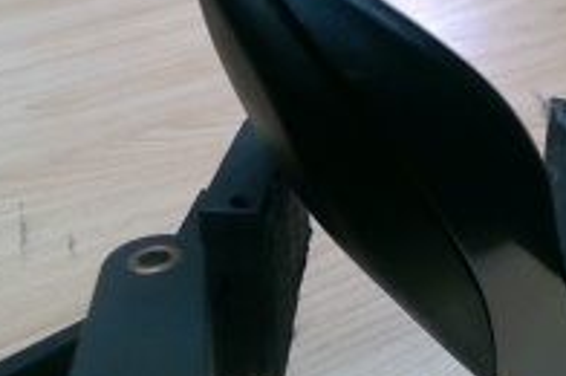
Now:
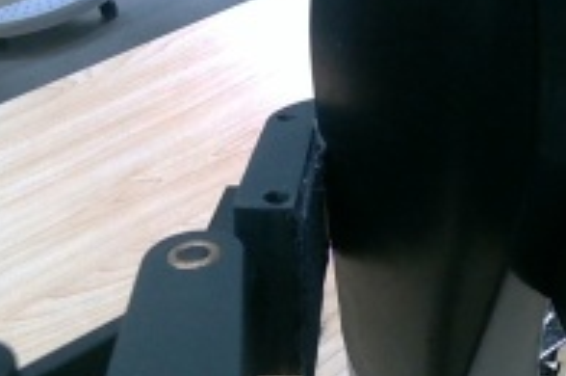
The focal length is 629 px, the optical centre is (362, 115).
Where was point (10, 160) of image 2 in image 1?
[119, 6]
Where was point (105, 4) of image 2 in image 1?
out of view
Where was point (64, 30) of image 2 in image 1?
out of view
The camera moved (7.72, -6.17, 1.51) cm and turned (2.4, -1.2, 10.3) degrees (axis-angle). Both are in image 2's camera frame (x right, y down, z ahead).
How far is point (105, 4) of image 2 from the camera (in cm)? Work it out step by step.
In image 1: out of view, so can't triangulate
Depth ~ 195.0 cm
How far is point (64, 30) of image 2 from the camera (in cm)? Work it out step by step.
In image 1: out of view, so can't triangulate
Depth ~ 191.3 cm
